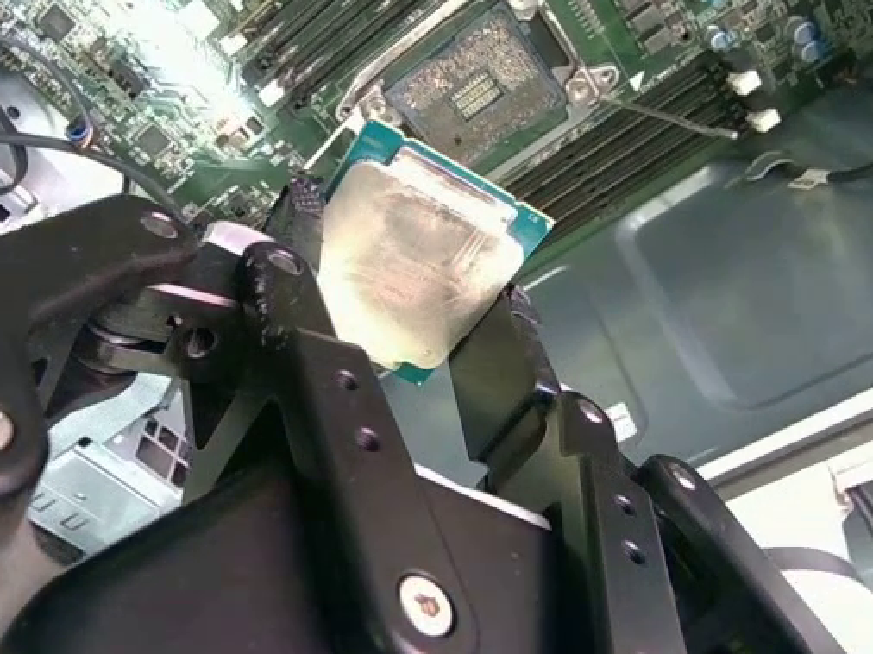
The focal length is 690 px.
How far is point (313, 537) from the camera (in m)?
0.070
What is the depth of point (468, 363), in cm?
14.9
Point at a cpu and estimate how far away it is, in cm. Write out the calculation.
Position in the image: (420, 271)
Endpoints: (325, 207), (489, 306)
Span in pixels = √((489 − 325)² + (306 − 207)²) = 192 px
Actual span ≈ 4.2 cm
Depth = focal length × actual span ÷ span in pixels = 690 × 4.2 ÷ 192 = 15.1 cm
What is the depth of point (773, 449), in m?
0.197
